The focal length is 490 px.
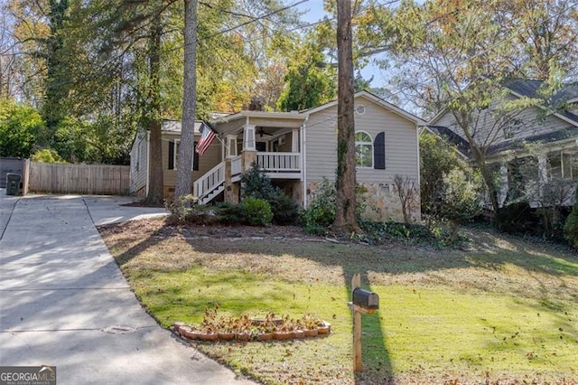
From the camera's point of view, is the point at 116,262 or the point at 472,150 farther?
the point at 472,150

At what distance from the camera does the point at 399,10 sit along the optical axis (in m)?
14.6

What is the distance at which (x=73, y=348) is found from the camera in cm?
496

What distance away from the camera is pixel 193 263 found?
31.4 ft

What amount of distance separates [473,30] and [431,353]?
558 inches

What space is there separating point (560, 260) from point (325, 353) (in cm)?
1095

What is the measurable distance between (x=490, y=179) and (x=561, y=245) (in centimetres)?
367

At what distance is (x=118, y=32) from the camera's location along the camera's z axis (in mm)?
14828

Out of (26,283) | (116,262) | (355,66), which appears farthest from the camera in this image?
(355,66)

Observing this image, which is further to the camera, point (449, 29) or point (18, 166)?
point (18, 166)

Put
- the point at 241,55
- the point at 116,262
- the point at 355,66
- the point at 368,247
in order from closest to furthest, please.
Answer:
the point at 116,262 → the point at 368,247 → the point at 241,55 → the point at 355,66

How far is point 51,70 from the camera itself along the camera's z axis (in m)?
17.7

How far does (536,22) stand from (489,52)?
3231mm

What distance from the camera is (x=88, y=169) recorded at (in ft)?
81.9

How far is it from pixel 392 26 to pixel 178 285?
420 inches

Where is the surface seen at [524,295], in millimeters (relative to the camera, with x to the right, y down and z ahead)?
(4345, 1893, 8992)

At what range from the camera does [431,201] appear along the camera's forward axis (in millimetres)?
17062

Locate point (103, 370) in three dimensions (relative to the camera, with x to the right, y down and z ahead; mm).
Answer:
(-1687, 1613, 4426)

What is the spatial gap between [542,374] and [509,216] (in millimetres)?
14516

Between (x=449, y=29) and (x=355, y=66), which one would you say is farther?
(x=355, y=66)

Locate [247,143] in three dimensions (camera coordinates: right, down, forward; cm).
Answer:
(-146, -175, 1736)

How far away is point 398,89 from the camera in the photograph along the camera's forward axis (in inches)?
799

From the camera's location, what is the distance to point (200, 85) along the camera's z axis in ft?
62.4
